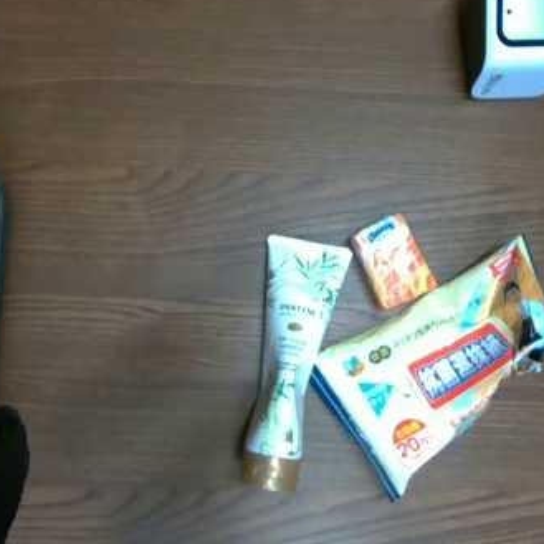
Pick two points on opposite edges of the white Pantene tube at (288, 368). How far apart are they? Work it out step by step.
Physical span ~ 20.9 cm
Endpoints: (267, 489), (310, 243)
Span in pixels = sqrt((310 - 267)**2 + (489 - 243)**2) = 250 px
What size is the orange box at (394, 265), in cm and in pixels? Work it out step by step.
Physical span ~ 7.4 cm
Endpoints: (374, 225), (411, 299)
Span in pixels = sqrt((411 - 374)**2 + (299 - 225)**2) = 83 px
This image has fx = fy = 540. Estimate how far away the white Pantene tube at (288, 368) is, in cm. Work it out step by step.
Distance from the camera = focal length * physical span / span in pixels = 540 * 20.9 / 250 = 45.1 cm
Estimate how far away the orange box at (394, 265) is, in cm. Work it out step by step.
Distance from the camera = focal length * physical span / span in pixels = 540 * 7.4 / 83 = 48.1 cm
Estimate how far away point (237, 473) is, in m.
0.466
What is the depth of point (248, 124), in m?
0.522
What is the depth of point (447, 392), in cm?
44.5
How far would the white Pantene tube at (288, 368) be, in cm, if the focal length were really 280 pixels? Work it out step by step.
Distance from the camera = focal length * physical span / span in pixels = 280 * 20.9 / 250 = 23.4 cm
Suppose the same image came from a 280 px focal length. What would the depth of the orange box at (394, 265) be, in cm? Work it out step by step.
Distance from the camera = focal length * physical span / span in pixels = 280 * 7.4 / 83 = 25.0 cm
